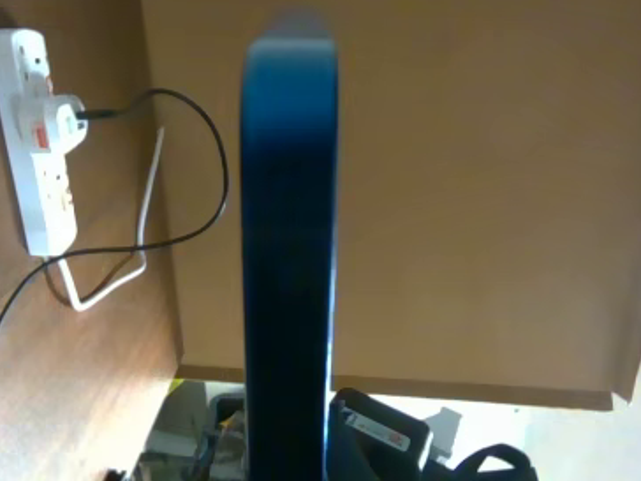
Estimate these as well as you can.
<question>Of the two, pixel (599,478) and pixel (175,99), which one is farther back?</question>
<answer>pixel (599,478)</answer>
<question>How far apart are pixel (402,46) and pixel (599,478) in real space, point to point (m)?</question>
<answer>2.836 m</answer>
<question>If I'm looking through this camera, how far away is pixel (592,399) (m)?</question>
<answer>1.000 m</answer>
